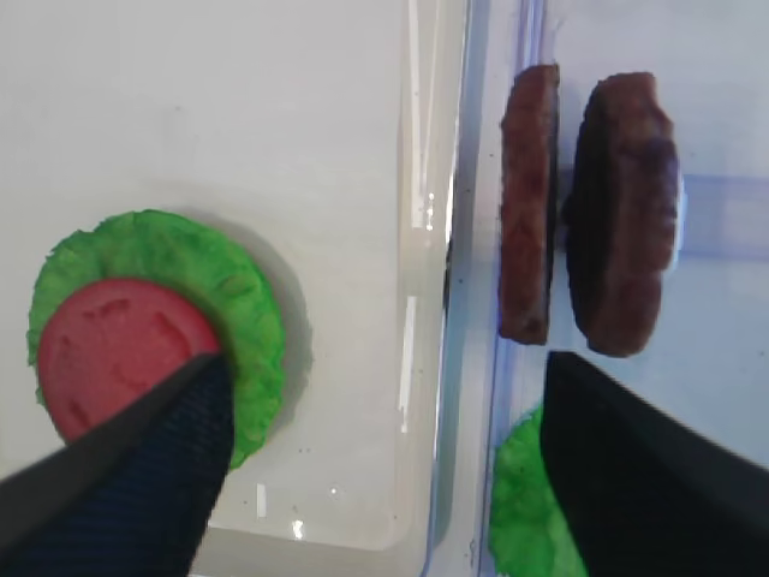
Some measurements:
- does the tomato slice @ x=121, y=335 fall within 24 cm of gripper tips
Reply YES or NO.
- YES
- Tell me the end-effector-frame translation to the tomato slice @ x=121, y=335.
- left: 11.1 cm / down: 4.9 cm / forward: 11.7 cm
